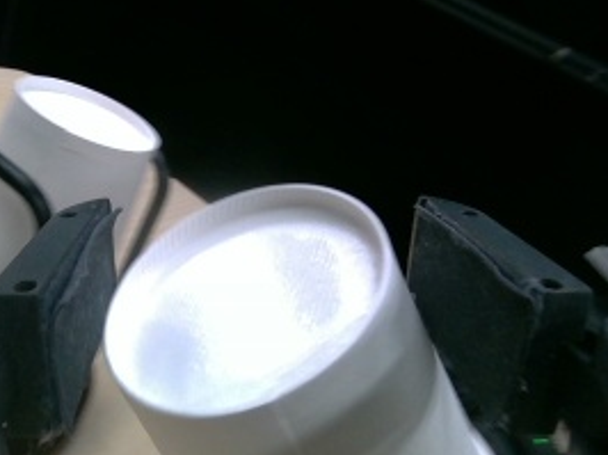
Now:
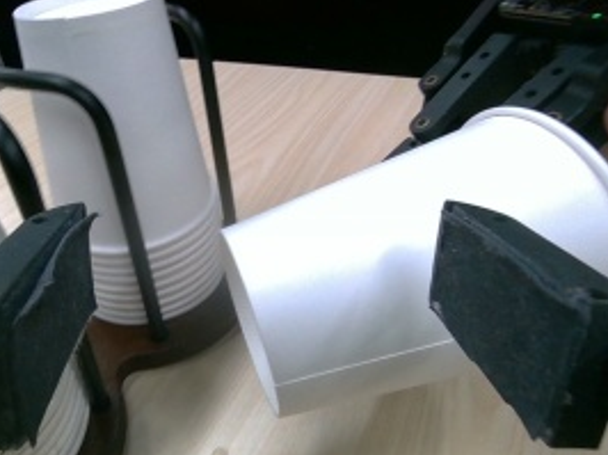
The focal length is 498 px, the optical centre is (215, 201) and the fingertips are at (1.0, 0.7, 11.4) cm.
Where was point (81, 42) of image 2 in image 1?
[66, 156]
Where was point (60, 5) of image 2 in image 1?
[63, 103]
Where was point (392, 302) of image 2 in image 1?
out of view
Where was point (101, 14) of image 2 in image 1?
[99, 145]
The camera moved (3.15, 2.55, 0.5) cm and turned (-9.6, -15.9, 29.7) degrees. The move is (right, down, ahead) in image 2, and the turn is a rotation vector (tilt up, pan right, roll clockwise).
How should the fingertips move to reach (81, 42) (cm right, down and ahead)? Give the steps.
In image 1: (66, 156)
Lens distortion: small
With the camera's turn undone = (66, 156) rotated by (9.6, 15.9, -29.7) degrees = (178, 121)
Shift in x = 178 - 81 = 97 px
Pixels from centre = 178 - 215 = -37 px
Depth = (focal length × move right - pixels from centre × move ahead) / shift = (498 × 3.15 - (-37) × 0.5) / 97 = (1568.7 - (-18.5)) / 97 = 1587.2 / 97 = 16.4 cm
Right of the camera = (x - centre x) × depth / focal length = (81 - 215) × 16.4 / 498 = -4.4 cm
Down from the camera = (y - centre y) × depth / focal length = (42 - 201) × 16.4 / 498 = -5.2 cm
Offset = (right, down, depth) - fingertips = (-4.4, -5.2, 16.4) - (1.0, 0.7, 11.4) = (-5.4, -5.9, 5.0) cm
Is that point where the fingertips would close? no
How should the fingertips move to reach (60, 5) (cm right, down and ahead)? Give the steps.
In image 1: (63, 103)
Lens distortion: small
With the camera's turn undone = (63, 103) rotated by (9.6, 15.9, -29.7) degrees = (149, 78)
Shift in x = 149 - 60 = 89 px
Pixels from centre = 149 - 215 = -66 px
Depth = (focal length × move right - pixels from centre × move ahead) / shift = (498 × 3.15 - (-66) × 0.5) / 89 = (1568.7 - (-33)) / 89 = 1601.7 / 89 = 18.0 cm
Right of the camera = (x - centre x) × depth / focal length = (60 - 215) × 18.0 / 498 = -5.6 cm
Down from the camera = (y - centre y) × depth / focal length = (5 - 201) × 18.0 / 498 = -7.1 cm
Offset = (right, down, depth) - fingertips = (-5.6, -7.1, 18.0) - (1.0, 0.7, 11.4) = (-6.6, -7.8, 6.6) cm
Is that point where the fingertips would close? no
